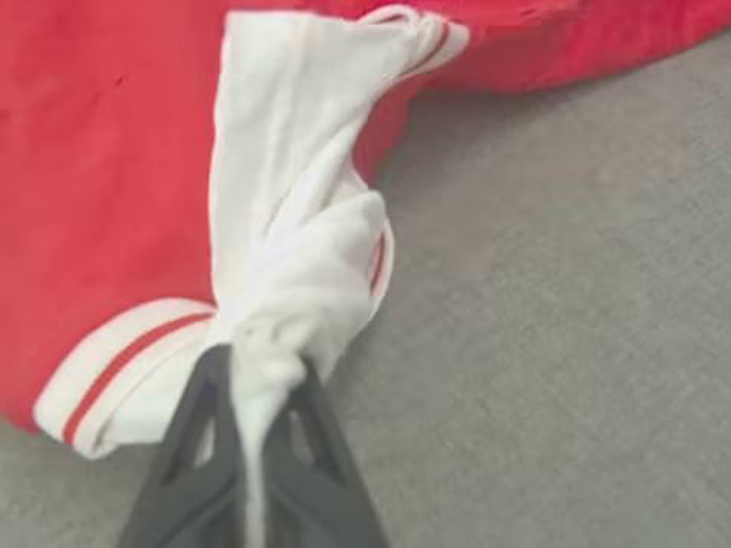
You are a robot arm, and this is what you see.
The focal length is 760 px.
distance camera to point 105,474	18 cm
more distant: point 489,56 or point 385,365	Point 489,56
point 537,144 z distance from camera	26 cm
lens-to-point 583,502 distance	18 cm
camera range to point 691,409	20 cm
point 385,365 distance from point 691,409	8 cm
